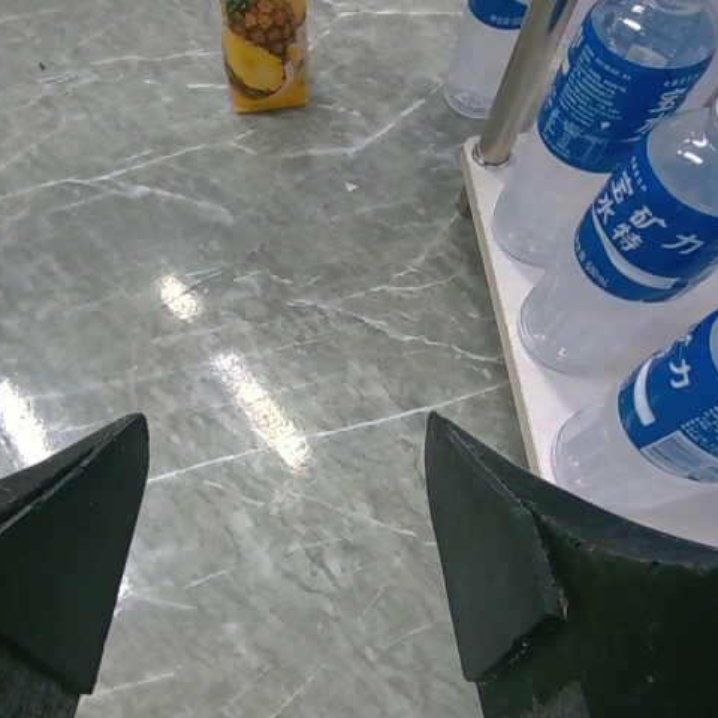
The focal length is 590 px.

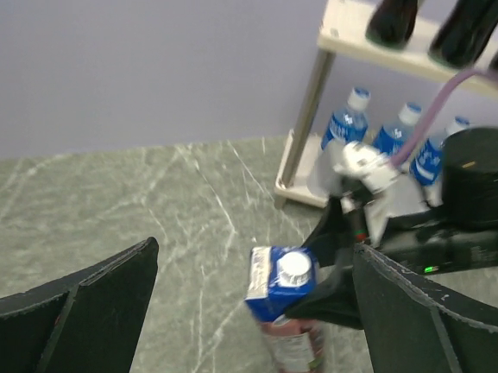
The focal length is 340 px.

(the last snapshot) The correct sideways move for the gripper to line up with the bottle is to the right.
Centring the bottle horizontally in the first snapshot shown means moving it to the left.
